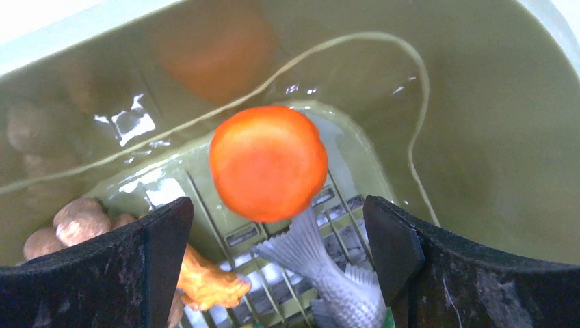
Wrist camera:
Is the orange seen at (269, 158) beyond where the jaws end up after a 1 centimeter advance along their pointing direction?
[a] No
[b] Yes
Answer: [b] Yes
